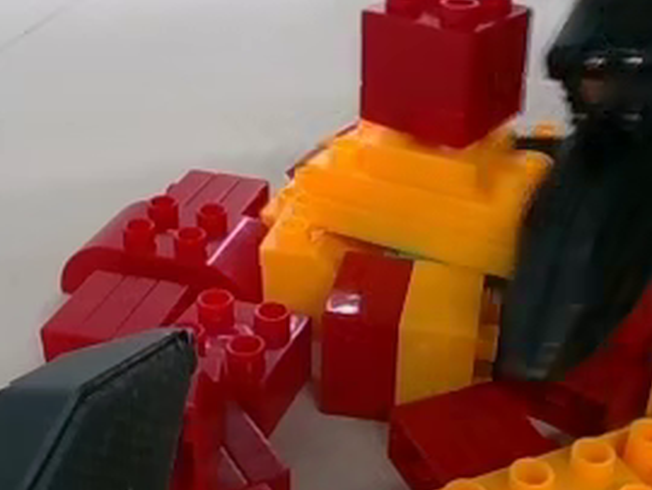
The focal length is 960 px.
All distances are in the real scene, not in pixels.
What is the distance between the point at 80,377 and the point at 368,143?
157 mm

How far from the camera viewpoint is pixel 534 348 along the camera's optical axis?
193mm

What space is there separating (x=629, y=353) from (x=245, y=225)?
0.108 m

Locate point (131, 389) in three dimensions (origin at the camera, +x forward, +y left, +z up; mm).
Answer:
(86, 17, -13)

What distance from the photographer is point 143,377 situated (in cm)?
9.0

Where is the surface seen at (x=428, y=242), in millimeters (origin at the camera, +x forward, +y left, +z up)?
(229, -25, 0)

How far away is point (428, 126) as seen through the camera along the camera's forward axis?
22.2 centimetres

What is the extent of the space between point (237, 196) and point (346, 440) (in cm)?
8.2

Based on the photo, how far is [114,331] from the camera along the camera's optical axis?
22.1 centimetres

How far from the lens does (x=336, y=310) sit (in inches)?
8.88

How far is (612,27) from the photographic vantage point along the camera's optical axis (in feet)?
0.716

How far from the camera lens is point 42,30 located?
51.9 cm

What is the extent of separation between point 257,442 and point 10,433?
0.135 meters

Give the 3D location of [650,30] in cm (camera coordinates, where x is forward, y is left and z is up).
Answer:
(21.3, -7.4, 4.9)

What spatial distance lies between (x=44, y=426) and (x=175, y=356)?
25 millimetres

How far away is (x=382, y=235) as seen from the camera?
0.235 m

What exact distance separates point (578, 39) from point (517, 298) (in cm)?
6.4

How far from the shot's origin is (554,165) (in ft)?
0.724
